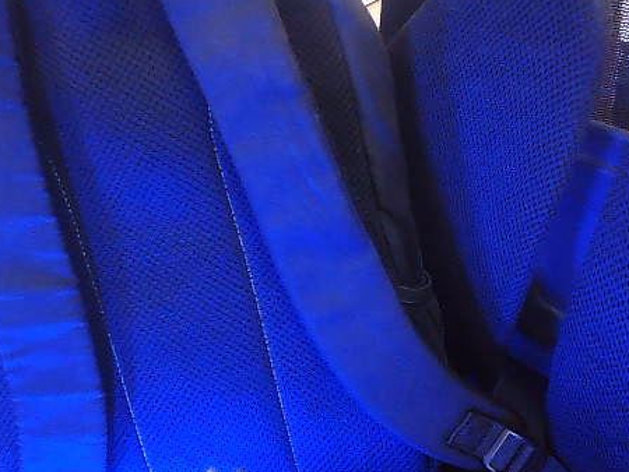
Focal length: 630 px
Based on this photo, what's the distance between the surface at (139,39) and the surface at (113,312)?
I'd say 6.6 in.
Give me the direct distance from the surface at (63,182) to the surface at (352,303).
Close to 7.4 in.
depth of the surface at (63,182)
Estimated at 14.7 in.
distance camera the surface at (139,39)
About 13.8 in from the camera.
